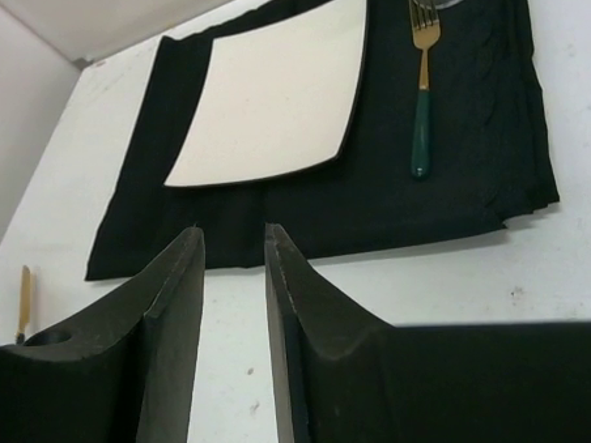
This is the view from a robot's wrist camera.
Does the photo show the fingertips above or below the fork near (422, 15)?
Below.
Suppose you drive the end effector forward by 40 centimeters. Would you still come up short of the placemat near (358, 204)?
No.
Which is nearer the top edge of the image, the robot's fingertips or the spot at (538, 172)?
The spot at (538, 172).
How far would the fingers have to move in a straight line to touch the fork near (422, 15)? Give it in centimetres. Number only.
38.8
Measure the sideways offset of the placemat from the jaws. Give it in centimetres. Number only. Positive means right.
8.8
